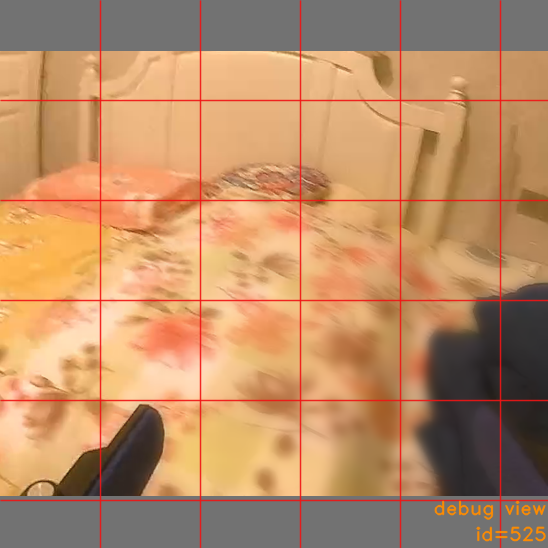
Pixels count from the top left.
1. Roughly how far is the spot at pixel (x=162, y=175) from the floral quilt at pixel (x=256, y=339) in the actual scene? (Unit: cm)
Around 122.9 cm.
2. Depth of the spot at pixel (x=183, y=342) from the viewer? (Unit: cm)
Approximately 35.5 cm.
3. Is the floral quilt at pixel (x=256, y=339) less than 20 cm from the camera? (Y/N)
N
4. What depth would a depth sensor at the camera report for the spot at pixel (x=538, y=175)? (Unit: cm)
Roughly 114.5 cm from the viewpoint.
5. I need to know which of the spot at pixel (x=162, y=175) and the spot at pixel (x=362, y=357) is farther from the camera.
Looks like the spot at pixel (x=162, y=175).
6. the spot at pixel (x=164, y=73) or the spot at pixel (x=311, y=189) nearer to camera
The spot at pixel (x=311, y=189) is closer to the camera.
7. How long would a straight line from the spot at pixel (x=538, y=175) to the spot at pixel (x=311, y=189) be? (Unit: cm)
Around 81.0 cm, point to point.
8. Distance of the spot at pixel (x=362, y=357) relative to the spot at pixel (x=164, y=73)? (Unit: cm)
About 149.1 cm.
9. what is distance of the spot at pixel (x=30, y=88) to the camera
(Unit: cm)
Close to 164.8 cm.
